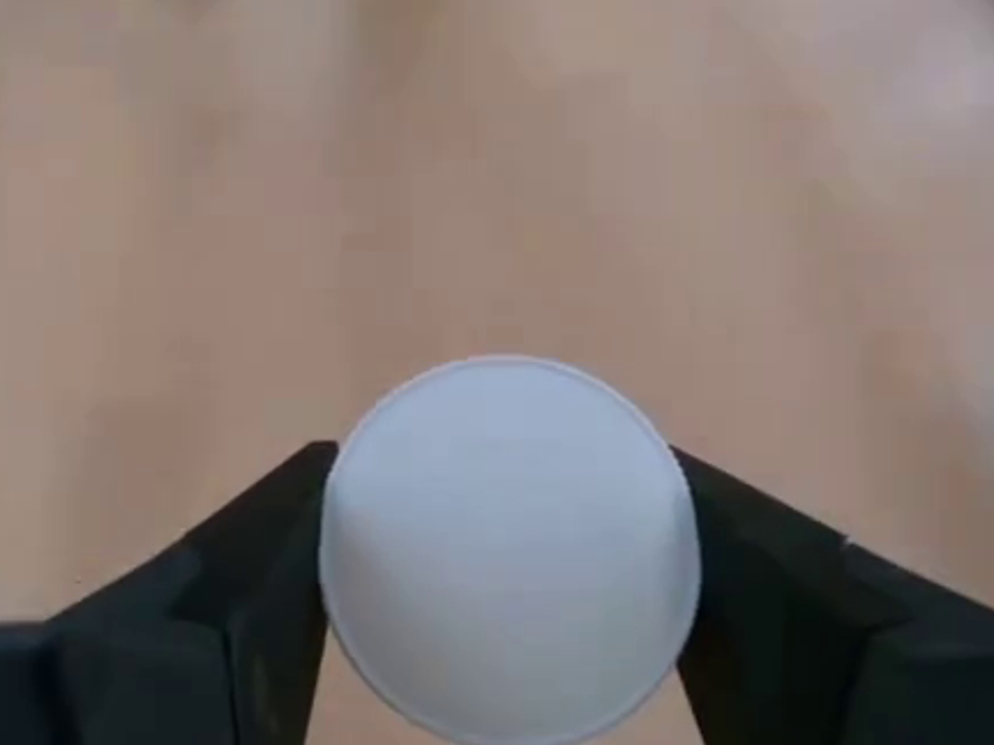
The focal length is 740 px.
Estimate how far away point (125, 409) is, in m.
0.236
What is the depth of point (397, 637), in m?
0.087
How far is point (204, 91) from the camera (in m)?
0.305
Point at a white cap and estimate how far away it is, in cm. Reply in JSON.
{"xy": [513, 545], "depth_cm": 8.8}
